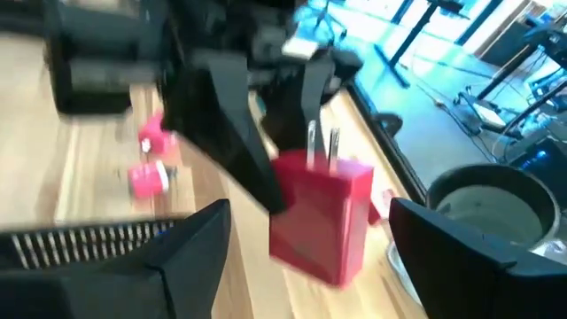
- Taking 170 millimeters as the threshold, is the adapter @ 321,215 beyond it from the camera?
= No
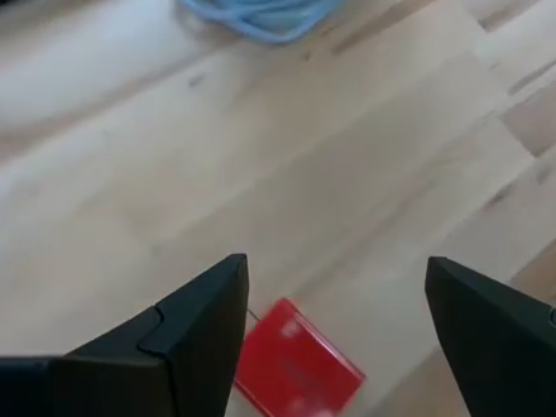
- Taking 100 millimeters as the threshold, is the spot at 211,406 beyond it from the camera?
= No
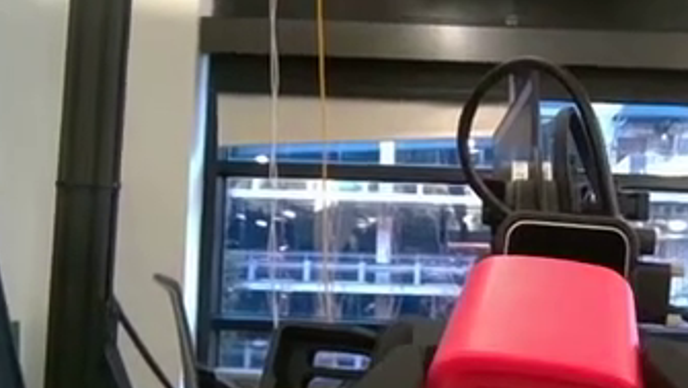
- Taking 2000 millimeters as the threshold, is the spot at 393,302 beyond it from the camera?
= Yes
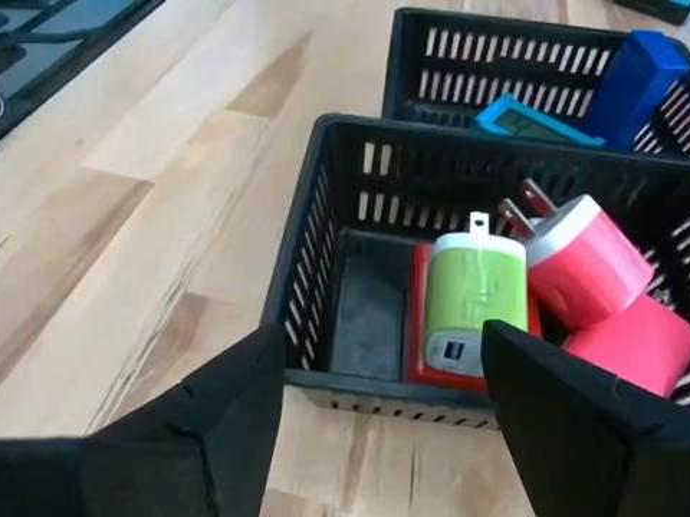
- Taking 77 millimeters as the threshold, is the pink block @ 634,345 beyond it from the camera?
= Yes
